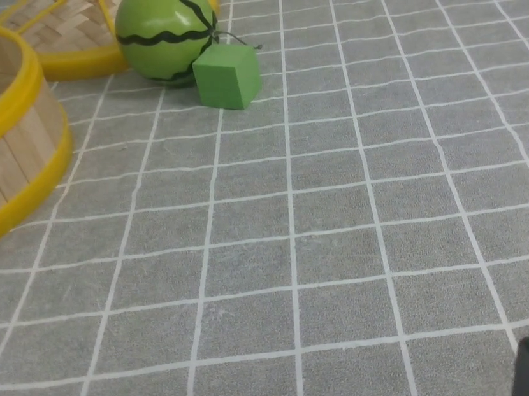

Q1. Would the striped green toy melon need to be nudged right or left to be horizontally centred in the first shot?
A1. Right

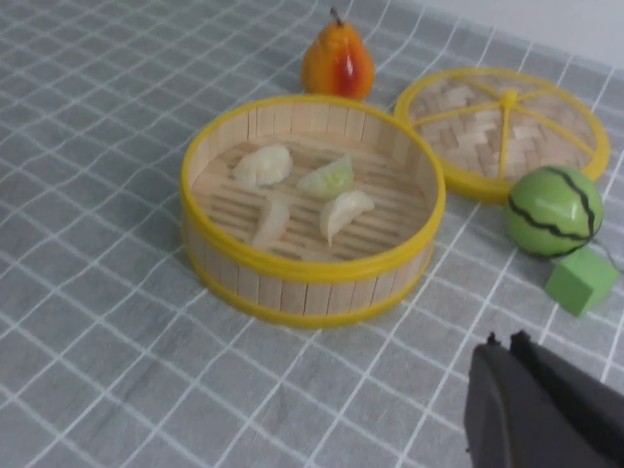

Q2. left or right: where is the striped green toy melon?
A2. Right

